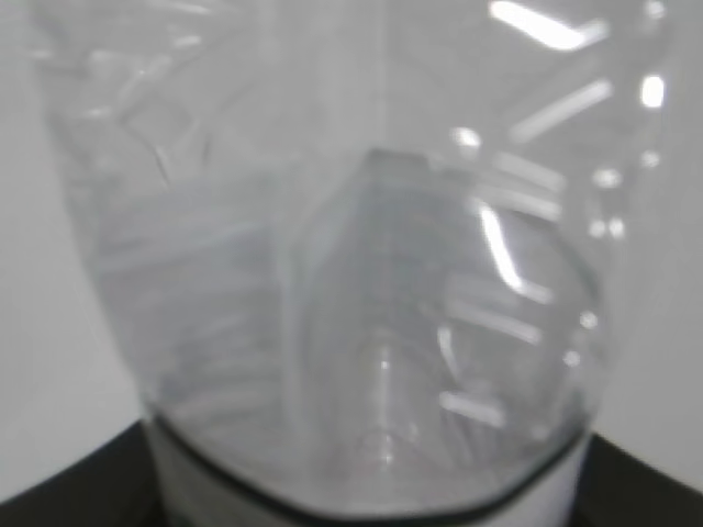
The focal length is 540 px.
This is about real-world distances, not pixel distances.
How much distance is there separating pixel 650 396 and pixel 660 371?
16mm

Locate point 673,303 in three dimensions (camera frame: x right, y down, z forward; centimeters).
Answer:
(19.5, 3.6, 33.2)

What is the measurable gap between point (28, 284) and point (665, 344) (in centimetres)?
36.4

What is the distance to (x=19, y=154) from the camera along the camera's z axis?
0.928 ft

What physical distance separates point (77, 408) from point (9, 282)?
7.3 cm

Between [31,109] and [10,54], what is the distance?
29 mm

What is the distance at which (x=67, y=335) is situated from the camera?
0.288 metres

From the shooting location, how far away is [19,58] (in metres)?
0.283

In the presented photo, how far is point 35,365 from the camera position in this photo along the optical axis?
27.9cm

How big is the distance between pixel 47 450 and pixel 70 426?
0.014 meters

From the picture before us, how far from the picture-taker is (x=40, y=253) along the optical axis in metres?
0.294

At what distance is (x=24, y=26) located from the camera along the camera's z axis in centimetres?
28.6

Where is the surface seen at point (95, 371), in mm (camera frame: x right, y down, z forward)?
(-136, 67, 286)

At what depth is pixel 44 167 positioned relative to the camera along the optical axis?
0.299m

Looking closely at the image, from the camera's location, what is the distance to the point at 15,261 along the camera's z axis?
11.04 inches

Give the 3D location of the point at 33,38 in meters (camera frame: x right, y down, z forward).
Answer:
(-0.173, -0.110, 0.292)

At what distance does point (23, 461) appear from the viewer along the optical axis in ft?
0.857
